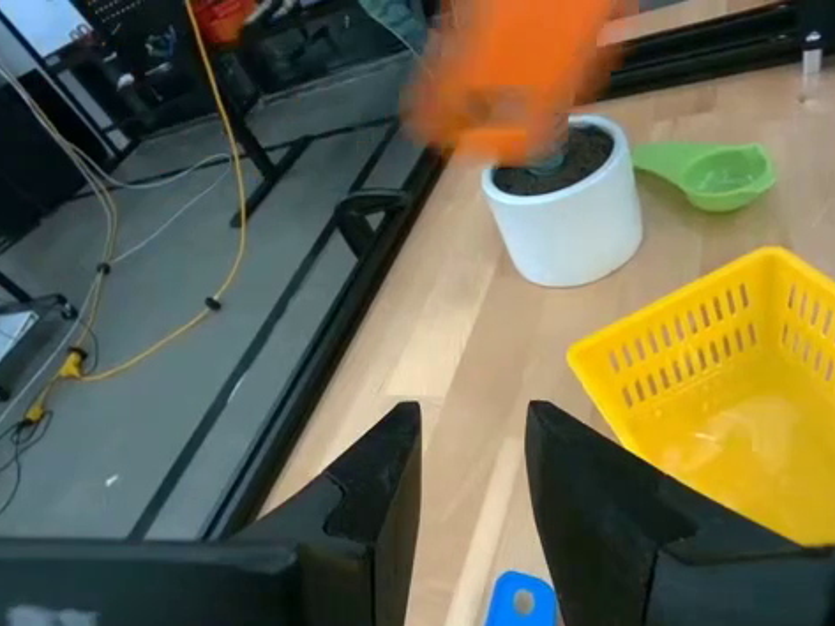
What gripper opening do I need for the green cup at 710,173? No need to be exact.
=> 0.07 metres
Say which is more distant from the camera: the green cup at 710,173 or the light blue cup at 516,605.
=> the green cup
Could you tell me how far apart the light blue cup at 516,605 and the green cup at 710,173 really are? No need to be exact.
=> 0.31 metres
